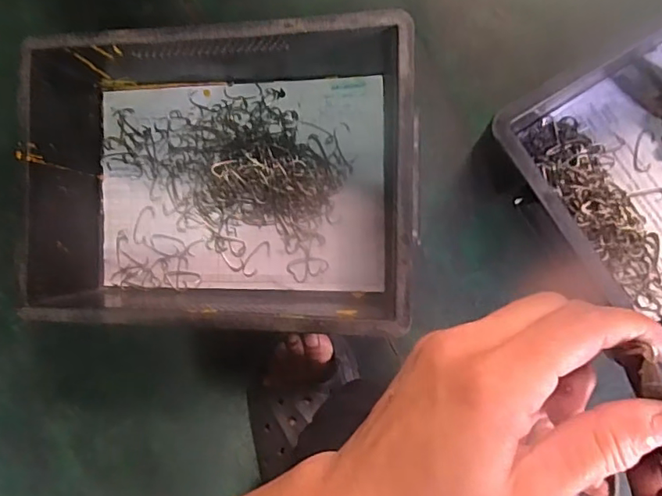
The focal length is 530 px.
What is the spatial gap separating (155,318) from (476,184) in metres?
0.322

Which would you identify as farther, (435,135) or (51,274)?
(435,135)

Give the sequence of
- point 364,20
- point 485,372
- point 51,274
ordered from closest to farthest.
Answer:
point 485,372, point 364,20, point 51,274

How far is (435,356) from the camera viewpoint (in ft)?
0.623

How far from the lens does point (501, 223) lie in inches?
20.62

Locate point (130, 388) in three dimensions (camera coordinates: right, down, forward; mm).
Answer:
(-218, 152, 562)

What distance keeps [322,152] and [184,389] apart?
285mm

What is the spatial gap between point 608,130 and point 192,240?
1.350ft

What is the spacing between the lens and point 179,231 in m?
0.542

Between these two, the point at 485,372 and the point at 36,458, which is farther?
the point at 36,458

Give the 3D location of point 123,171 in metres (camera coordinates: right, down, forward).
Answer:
(-0.221, -0.081, 0.547)

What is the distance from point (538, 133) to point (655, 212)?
0.125 m

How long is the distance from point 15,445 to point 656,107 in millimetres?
737

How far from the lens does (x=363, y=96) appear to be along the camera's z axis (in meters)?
0.520

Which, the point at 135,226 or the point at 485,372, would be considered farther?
the point at 135,226

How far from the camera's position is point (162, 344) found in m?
0.558

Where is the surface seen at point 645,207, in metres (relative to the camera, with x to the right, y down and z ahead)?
(0.284, -0.038, 0.512)

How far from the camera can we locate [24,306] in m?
0.444

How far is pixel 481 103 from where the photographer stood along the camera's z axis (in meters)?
0.529

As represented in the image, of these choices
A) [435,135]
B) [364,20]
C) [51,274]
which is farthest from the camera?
[435,135]

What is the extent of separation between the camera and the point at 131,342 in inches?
22.13

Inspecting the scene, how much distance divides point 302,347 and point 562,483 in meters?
0.343

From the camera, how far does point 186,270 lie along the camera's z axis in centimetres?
53.9
